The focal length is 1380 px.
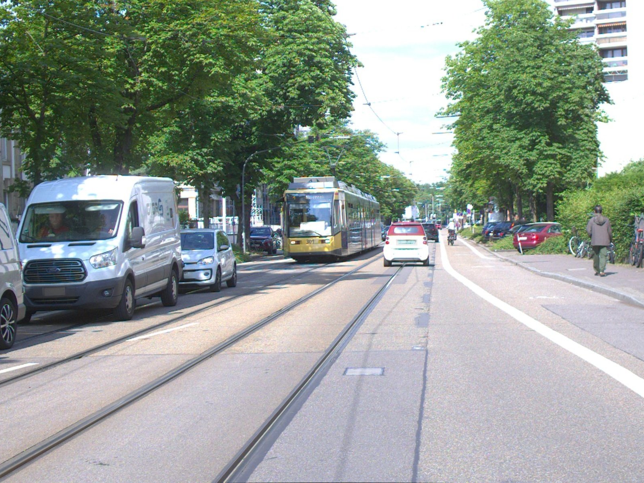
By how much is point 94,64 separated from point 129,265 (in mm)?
15765

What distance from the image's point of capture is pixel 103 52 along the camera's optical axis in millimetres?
36731

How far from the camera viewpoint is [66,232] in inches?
947

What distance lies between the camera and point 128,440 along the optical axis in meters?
9.85

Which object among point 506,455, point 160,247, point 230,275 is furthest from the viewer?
point 230,275

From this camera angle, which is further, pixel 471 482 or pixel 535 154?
pixel 535 154

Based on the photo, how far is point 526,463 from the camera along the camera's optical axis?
868 centimetres

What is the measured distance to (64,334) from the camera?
65.1 ft

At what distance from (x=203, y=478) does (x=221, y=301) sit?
1895 cm

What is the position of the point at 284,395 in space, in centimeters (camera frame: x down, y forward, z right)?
(135, 1215, -33)

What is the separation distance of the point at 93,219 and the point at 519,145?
4993cm

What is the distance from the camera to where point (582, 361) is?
14558 millimetres

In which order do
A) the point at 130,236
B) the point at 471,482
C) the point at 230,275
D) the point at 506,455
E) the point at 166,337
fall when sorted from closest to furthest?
1. the point at 471,482
2. the point at 506,455
3. the point at 166,337
4. the point at 130,236
5. the point at 230,275

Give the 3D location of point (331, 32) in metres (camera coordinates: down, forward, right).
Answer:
(-10.48, 69.76, 0.49)

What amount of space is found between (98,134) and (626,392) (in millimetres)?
36009

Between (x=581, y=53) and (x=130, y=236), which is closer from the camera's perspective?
(x=130, y=236)

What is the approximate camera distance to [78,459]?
899 centimetres

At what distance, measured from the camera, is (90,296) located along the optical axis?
71.9ft

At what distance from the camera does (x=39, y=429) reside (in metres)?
10.4

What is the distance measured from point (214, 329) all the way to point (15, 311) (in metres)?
3.33

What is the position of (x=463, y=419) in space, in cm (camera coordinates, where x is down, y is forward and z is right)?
(135, 1055, 108)

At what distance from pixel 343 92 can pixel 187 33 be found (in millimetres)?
27673
